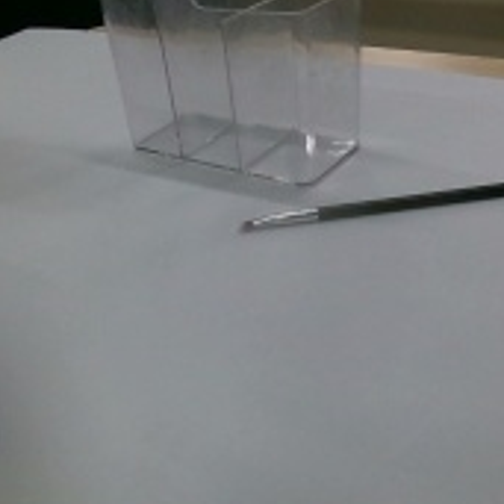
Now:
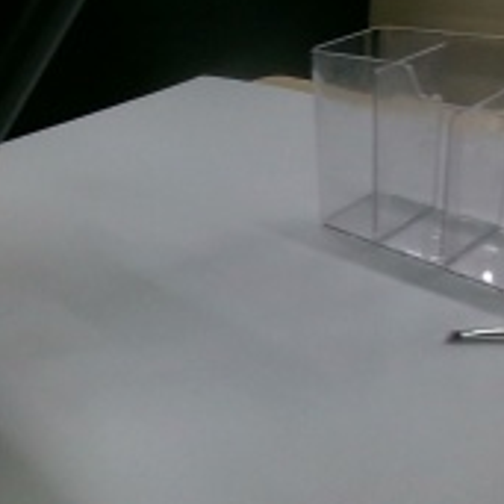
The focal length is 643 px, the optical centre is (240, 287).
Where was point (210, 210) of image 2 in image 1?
[27, 149]
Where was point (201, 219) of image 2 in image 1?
[18, 158]
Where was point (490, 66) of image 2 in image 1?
out of view
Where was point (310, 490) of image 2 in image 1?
[107, 369]
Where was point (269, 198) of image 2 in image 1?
[86, 132]
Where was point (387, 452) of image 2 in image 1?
[180, 328]
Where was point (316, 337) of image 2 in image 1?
[122, 244]
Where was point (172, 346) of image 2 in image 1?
out of view
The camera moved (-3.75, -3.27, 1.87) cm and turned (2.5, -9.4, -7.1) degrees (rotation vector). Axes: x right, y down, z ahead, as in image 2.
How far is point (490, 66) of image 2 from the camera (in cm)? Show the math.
In image 1: out of view, so can't triangulate
Estimated depth ≈ 31.4 cm
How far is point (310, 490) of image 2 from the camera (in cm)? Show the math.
In image 1: (107, 369)
Lens distortion: small
Corrected for the turn = (107, 369) rotated by (-2.5, 9.4, 7.1) degrees = (203, 385)
Shift in x = 203 - 310 = -107 px
Pixels from centre = 203 - 240 = -37 px
Depth = (focal length × move right - pixels from centre × move ahead) / shift = (643 × (-3.75) - (-37) × 1.87) / (-107) = (-2411.25 - (-69.19)) / (-107) = -2342.06 / (-107) = 21.9 cm
